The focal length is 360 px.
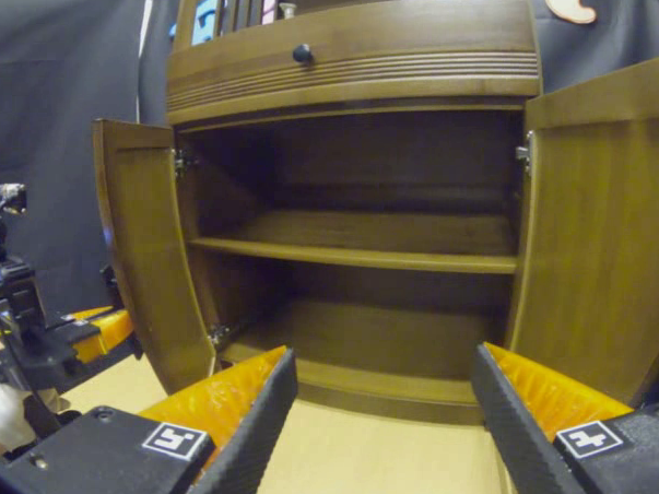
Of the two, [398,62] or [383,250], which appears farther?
[383,250]

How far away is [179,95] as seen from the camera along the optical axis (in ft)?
1.546

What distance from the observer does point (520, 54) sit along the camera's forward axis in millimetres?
286

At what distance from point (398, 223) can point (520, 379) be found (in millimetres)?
543

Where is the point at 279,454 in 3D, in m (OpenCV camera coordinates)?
(-0.098, 0.393, 0.487)

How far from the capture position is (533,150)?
1.000 feet

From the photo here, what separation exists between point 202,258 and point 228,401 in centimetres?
56.3

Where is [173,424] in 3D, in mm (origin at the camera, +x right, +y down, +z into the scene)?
(-46, 57, 80)

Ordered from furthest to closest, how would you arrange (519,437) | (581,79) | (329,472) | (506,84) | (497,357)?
(581,79) → (329,472) → (506,84) → (497,357) → (519,437)

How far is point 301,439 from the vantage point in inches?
20.56

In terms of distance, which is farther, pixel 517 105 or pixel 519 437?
pixel 517 105

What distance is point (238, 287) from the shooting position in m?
0.740

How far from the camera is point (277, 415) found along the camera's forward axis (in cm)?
11.9

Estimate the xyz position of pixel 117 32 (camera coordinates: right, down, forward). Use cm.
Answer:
(-80.6, -81.7, 84.4)

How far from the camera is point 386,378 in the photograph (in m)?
0.597

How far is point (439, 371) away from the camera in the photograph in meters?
0.595

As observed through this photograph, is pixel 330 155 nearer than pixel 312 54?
No

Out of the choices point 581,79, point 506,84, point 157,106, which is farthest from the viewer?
point 157,106

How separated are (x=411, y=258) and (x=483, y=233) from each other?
0.556 ft

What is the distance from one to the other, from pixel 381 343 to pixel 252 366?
0.619 m

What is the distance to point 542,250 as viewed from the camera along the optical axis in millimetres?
310

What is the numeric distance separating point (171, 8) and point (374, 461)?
1.662m

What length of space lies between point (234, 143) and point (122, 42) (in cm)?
83.6
